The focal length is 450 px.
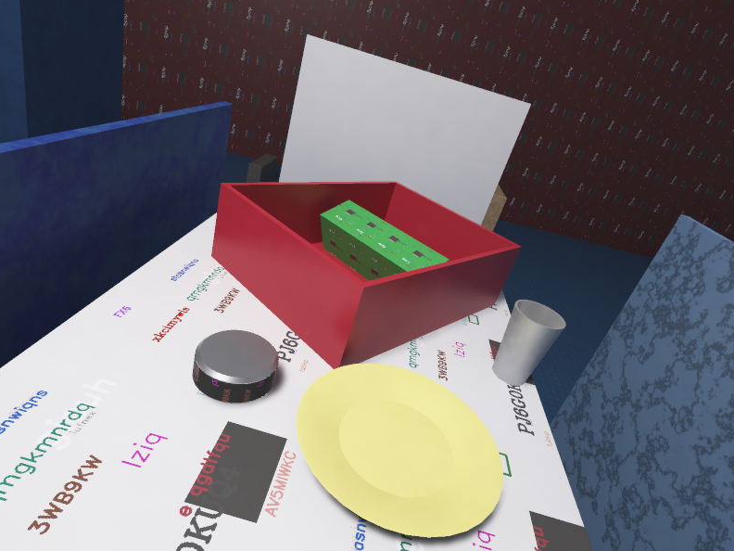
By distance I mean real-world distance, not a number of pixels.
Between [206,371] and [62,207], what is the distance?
0.313 meters

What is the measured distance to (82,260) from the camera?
2.090 feet

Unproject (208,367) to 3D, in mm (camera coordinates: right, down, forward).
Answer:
(-154, 90, 439)

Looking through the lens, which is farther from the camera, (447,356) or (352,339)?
(447,356)

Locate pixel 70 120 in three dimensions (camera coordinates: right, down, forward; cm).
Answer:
(-117.2, -61.4, 178.5)

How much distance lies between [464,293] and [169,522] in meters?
0.496

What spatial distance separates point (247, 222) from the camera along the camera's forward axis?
0.618m

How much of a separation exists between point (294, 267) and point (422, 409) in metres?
0.229

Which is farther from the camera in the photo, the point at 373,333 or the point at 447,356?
the point at 447,356

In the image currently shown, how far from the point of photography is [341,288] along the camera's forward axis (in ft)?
1.678

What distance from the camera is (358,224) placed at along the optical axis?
0.764m

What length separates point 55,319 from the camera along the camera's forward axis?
0.615m

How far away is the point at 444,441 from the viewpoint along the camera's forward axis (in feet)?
1.585

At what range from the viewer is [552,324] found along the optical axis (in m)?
0.611

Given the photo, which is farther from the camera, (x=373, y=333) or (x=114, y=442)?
(x=373, y=333)

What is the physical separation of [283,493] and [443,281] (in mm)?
347

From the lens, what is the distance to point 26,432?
36.7cm
